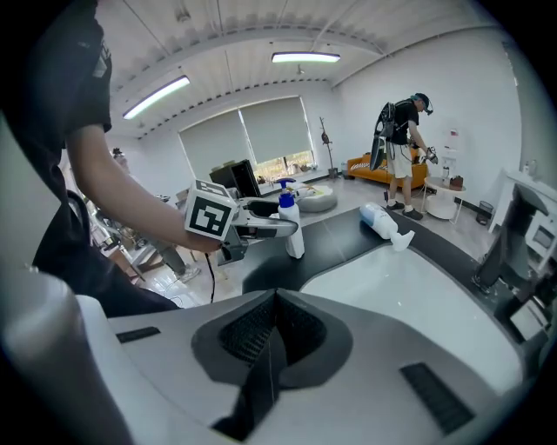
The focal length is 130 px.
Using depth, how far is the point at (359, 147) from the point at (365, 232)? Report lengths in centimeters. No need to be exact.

About 393 centimeters.

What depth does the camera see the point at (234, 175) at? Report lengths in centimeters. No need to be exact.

About 155 centimeters.

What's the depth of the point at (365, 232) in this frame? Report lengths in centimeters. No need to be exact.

About 31 centimeters.

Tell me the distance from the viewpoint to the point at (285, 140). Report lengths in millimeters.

About 3221 millimeters.

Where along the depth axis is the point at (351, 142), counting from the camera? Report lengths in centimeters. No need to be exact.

About 311 centimeters.

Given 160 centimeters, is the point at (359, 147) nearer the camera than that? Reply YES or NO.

NO.

